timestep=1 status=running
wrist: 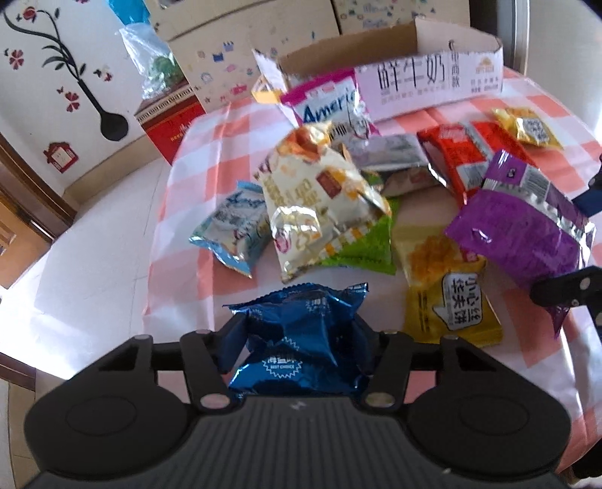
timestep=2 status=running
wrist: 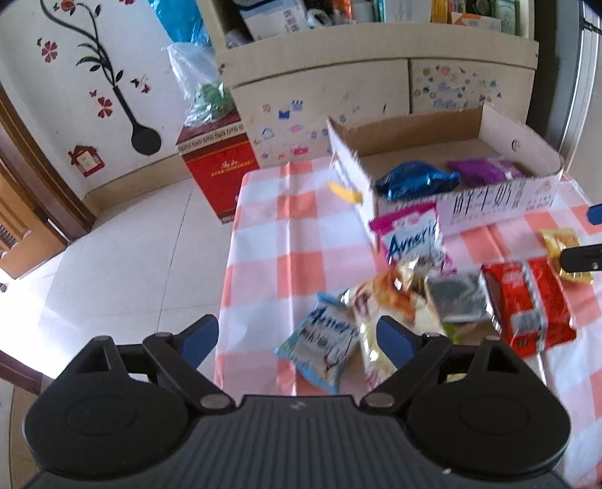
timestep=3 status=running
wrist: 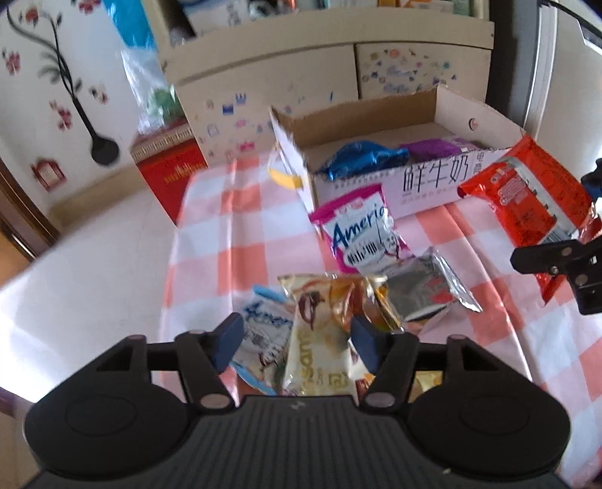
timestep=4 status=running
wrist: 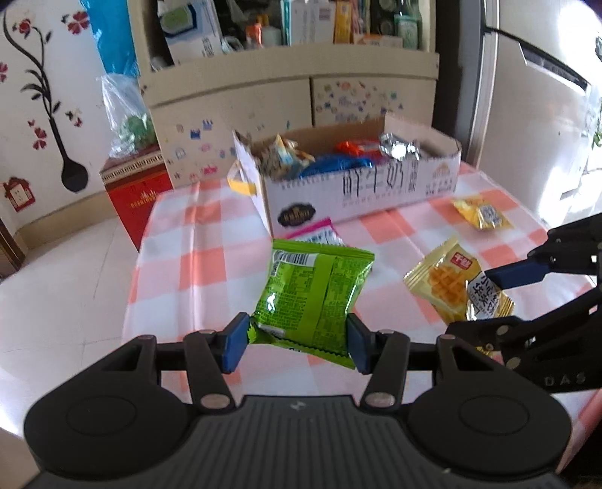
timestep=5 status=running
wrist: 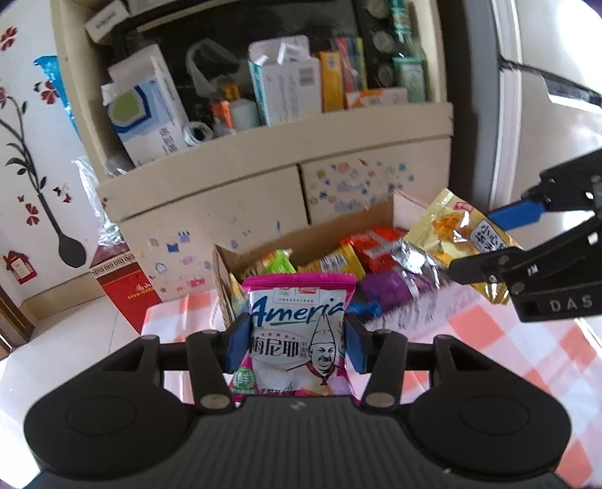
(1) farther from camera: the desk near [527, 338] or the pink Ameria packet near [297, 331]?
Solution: desk
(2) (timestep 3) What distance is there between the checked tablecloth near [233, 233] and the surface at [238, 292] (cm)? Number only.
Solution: 7.8
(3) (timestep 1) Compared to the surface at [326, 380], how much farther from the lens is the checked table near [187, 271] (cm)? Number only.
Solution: 11.9
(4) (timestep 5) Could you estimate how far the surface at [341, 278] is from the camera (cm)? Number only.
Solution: 15.6
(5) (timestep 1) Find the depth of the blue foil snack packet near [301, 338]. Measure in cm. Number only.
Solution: 11.8
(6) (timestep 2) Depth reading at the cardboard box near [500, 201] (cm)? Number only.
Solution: 24.9
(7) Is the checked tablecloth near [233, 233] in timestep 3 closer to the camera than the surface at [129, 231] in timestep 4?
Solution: Yes.
